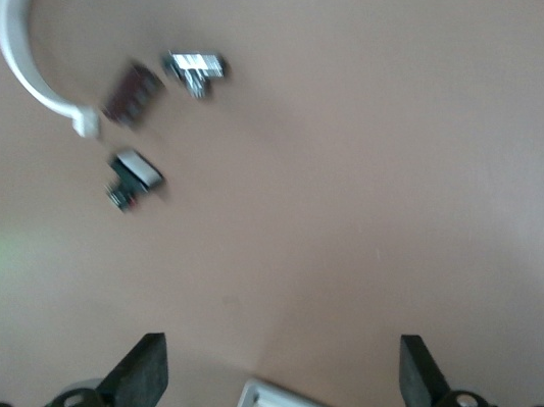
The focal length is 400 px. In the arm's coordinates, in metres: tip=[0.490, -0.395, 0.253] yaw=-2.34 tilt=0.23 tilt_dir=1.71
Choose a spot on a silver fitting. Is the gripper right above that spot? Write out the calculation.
Silver fitting: at (195, 67)
Spot straight below the gripper: (334, 199)
Error right in the image ≈ -0.134 m
Error up in the image ≈ 0.134 m
Image right, in the arm's axes = (cos(yaw), sin(yaw)) = (cos(-2.34), sin(-2.34)) = (-0.696, -0.718)
Image up, in the arm's axes = (-sin(yaw), cos(yaw)) = (0.718, -0.696)
Move = error right · image right + error up · image up = -0.134 · (-0.696, -0.718) + 0.134 · (0.718, -0.696) = (0.189, 0.003) m
New position = tip + move = (0.490, -0.395) + (0.189, 0.003) = (0.679, -0.392) m
Length of the move = √(0.189² + 0.003²) = 0.189 m
Lined up (within 0.02 m)? 0.189 ≥ 0.02, so no
